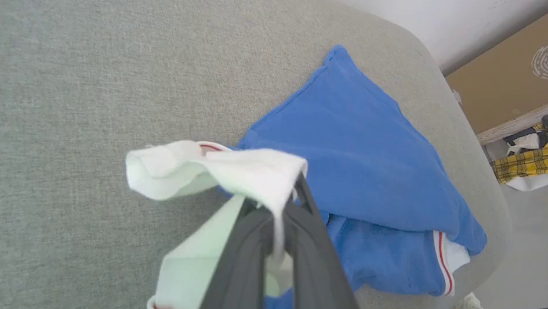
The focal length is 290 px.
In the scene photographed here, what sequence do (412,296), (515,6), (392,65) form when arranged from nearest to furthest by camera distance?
1. (412,296)
2. (392,65)
3. (515,6)

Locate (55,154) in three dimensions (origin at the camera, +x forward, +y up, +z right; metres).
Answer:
(0.173, 0.000, -0.129)

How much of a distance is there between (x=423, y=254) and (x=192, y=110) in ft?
0.82

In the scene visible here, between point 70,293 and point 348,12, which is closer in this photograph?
point 70,293

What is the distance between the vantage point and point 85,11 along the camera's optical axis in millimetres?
216

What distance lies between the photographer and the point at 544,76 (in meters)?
0.80

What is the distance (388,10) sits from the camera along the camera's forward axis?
2.319 ft

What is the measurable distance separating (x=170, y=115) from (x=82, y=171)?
2.63 inches

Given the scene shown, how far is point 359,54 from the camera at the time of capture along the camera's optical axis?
1.279ft

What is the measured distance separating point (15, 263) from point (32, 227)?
1.8cm

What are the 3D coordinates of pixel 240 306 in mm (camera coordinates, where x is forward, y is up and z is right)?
(60, -30, -7)

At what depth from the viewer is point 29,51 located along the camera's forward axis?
0.610 ft

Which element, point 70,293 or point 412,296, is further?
point 412,296

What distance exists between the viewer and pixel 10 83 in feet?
0.57

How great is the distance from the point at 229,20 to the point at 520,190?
5.609 feet

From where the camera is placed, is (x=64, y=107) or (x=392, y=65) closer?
(x=64, y=107)

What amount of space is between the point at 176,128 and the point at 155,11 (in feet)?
0.39

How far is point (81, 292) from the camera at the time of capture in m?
0.16

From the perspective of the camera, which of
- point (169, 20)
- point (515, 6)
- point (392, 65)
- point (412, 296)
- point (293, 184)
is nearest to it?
point (293, 184)

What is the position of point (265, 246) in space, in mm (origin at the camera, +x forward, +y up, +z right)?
(75, -23, -2)

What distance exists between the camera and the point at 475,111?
980mm

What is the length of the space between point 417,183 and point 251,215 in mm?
276

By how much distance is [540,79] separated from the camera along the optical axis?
808 mm
